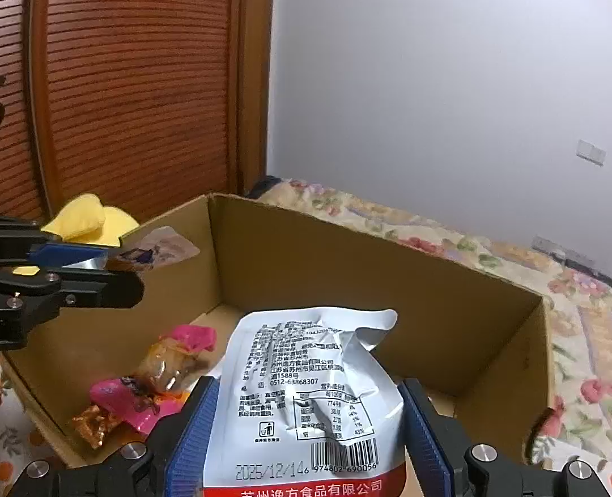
camera range to the white pouch seen at [312, 398] (inches): 3.9
depth at the open cardboard box seen at [372, 280] (inches): 10.6
camera-to-spot at pixel [353, 237] distance (inches): 10.5
est. distance the white pouch seen at [312, 398] to the open cardboard box seen at [372, 280] (inches): 7.0
depth of the spot at pixel [310, 393] (inches): 4.0
